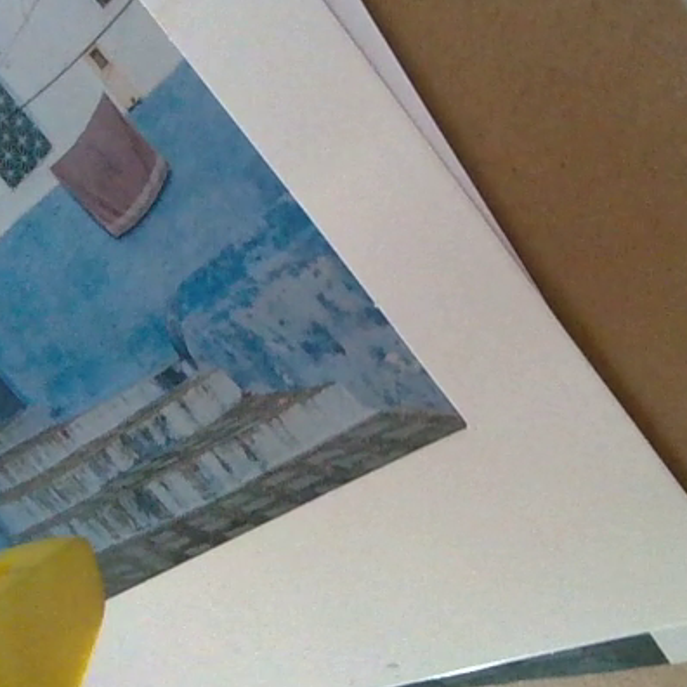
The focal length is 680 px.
**Find the offset of the brown board at (641, 209) from the fingertip point, expressed in the gripper frame. (Unit: centimeters) Number only. Positive means left and up and forward.**
-3.0, 4.5, 2.1

